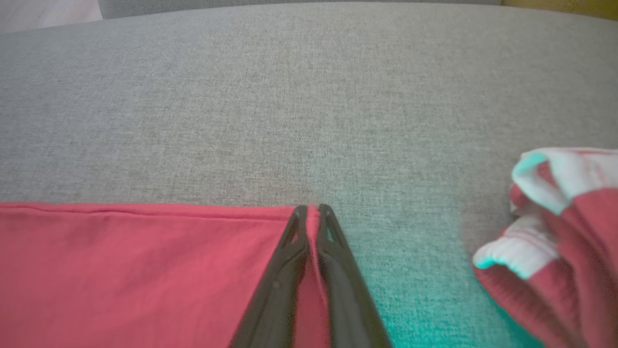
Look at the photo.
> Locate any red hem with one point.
x=145, y=209
